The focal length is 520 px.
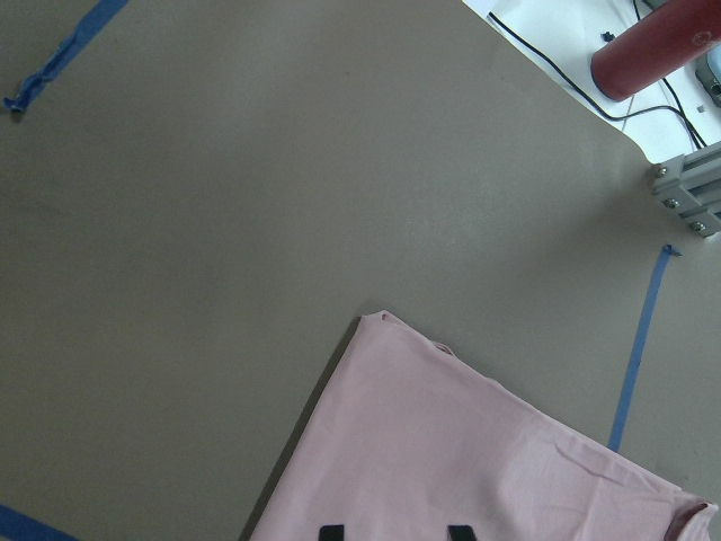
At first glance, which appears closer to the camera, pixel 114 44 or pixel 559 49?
pixel 114 44

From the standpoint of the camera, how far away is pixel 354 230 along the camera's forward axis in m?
0.305

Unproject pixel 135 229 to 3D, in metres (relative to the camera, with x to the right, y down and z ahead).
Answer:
(-0.110, -0.022, 0.256)

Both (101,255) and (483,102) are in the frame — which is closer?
(101,255)

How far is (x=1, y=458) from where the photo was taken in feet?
0.705

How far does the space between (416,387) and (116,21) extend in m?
0.255

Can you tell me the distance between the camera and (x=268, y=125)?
0.297 metres

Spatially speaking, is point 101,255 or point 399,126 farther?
point 399,126

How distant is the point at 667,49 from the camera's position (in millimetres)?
517

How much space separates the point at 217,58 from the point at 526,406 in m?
0.277

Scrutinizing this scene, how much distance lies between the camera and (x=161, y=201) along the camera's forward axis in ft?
0.865

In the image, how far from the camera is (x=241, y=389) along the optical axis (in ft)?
0.853

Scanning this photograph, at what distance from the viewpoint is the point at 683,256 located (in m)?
0.423

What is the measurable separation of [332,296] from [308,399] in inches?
2.24

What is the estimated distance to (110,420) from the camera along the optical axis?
234 millimetres

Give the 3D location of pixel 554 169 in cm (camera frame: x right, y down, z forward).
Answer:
(14.2, -7.6, 38.3)

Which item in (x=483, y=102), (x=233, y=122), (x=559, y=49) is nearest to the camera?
(x=233, y=122)

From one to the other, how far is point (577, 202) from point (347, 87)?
18.9 centimetres

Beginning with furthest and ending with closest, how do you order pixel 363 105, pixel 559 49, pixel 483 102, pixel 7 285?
1. pixel 559 49
2. pixel 483 102
3. pixel 363 105
4. pixel 7 285

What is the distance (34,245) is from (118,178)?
4.9 centimetres

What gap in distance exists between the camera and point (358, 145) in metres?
0.319

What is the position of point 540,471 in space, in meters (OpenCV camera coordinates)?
(0.110, 0.122, 0.322)

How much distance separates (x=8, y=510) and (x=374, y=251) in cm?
21.0
